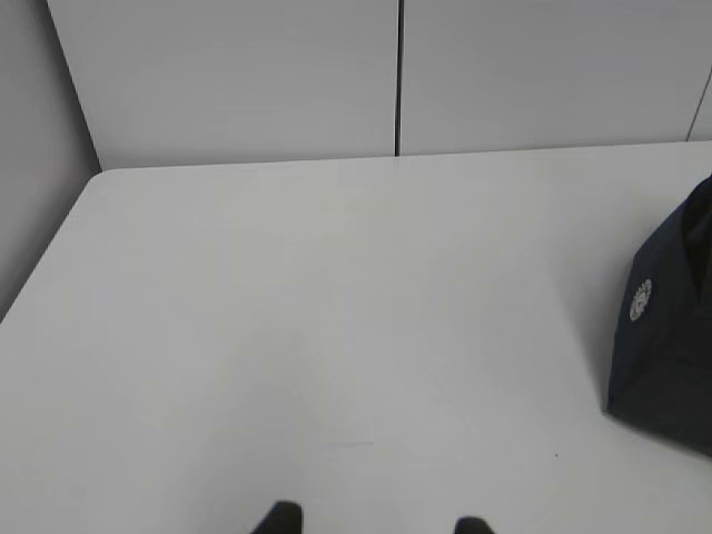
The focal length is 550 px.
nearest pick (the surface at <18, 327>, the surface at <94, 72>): The surface at <18, 327>.
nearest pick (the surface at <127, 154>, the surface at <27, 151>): The surface at <27, 151>.
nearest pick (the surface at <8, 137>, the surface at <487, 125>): The surface at <8, 137>.
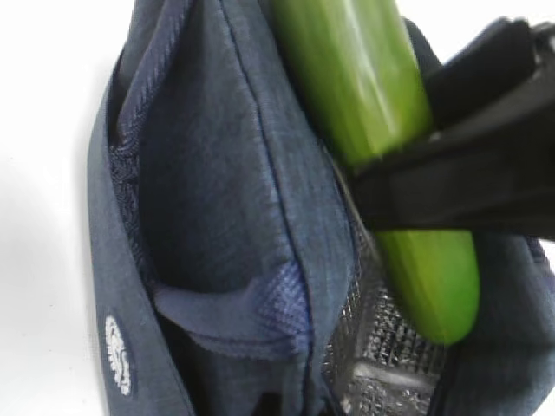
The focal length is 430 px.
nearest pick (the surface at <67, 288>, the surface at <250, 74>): The surface at <250, 74>.
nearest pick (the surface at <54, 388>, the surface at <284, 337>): The surface at <284, 337>.
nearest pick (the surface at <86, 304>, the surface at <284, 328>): The surface at <284, 328>.
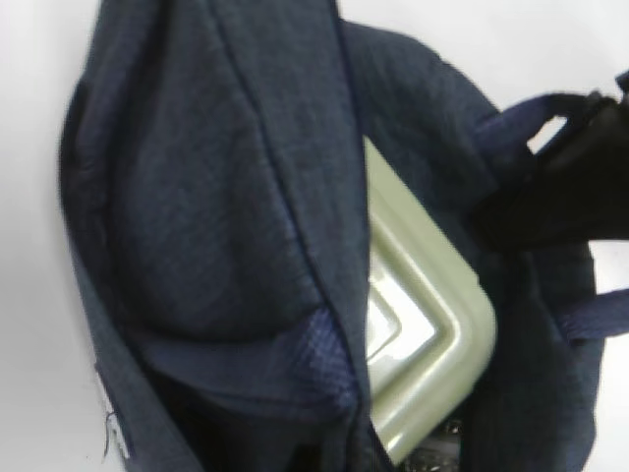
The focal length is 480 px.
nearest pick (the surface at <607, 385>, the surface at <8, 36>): The surface at <8, 36>.
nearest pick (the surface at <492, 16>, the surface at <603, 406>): The surface at <603, 406>.
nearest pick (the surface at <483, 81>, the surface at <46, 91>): The surface at <46, 91>.
